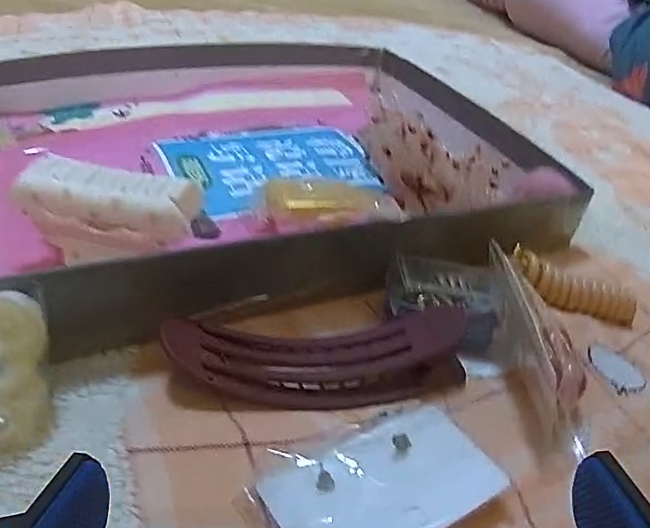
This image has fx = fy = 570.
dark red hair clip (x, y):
(x=311, y=352)
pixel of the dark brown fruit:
dark brown fruit not found
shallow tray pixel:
(x=244, y=269)
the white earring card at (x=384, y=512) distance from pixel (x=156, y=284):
4.0 inches
